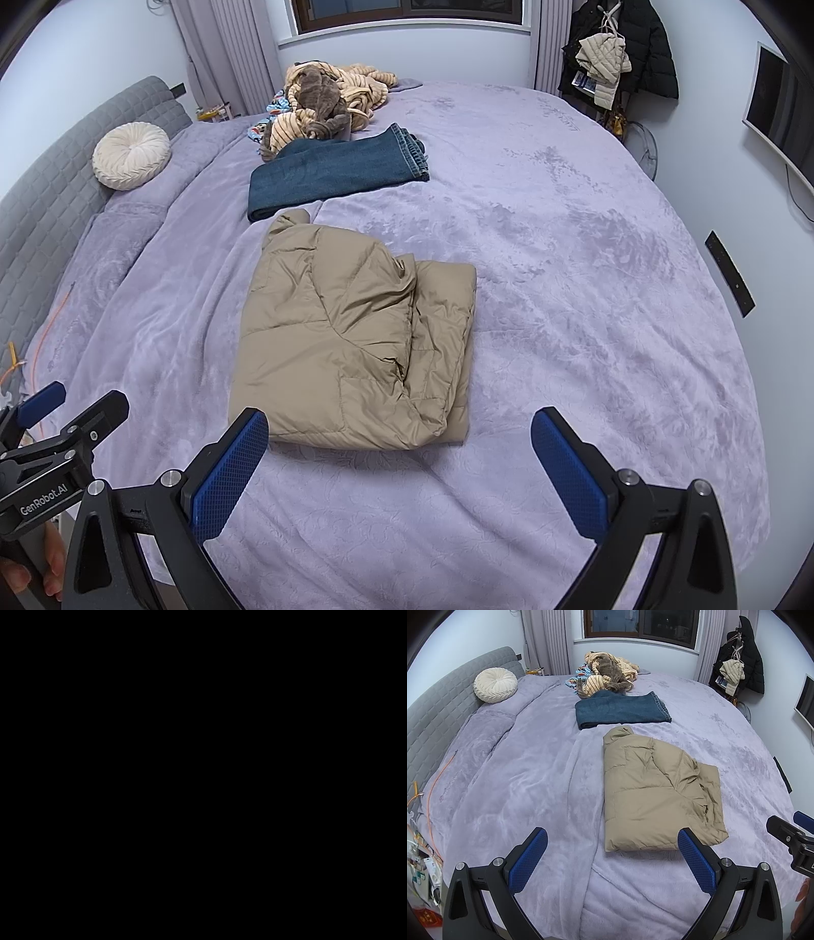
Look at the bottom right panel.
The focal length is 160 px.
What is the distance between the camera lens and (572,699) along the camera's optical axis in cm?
76.1

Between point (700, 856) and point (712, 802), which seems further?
point (712, 802)

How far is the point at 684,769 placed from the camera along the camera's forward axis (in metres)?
0.355

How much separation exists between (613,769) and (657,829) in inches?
7.04

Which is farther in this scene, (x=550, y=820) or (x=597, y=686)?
(x=597, y=686)

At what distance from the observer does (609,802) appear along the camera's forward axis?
13.67 inches

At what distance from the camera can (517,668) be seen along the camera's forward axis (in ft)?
3.449

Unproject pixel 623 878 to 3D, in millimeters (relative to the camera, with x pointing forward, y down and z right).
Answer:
(310, 218, 30)

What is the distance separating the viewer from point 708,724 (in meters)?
0.701

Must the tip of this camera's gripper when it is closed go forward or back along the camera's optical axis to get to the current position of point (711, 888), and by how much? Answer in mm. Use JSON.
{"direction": "back", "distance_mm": 77}

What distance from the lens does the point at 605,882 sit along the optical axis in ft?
1.004

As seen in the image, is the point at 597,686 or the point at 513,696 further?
the point at 513,696

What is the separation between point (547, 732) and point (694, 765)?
22.12 inches

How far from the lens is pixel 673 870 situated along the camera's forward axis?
314 millimetres

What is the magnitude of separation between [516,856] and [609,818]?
0.866 feet

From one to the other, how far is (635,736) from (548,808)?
12.25 inches

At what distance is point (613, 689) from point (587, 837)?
73.6 centimetres

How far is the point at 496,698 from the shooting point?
2.466 ft

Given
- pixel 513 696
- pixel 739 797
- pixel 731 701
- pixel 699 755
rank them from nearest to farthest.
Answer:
pixel 739 797
pixel 699 755
pixel 513 696
pixel 731 701

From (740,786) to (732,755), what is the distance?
0.610 ft

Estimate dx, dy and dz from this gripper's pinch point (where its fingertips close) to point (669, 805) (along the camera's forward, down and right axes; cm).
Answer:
(17.9, 1.2, 12.1)

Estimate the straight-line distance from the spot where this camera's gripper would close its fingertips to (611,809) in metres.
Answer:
0.204

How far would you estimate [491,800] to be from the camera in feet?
1.304

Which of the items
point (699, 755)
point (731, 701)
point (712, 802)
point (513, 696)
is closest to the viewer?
point (712, 802)

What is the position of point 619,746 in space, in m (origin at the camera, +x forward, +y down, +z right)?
(0.415, -0.098, 0.023)

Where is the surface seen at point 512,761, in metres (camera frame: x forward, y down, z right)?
(0.504, -0.082, -0.370)

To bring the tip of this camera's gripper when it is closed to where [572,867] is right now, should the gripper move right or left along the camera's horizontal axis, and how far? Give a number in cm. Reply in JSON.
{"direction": "left", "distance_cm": 9.0}
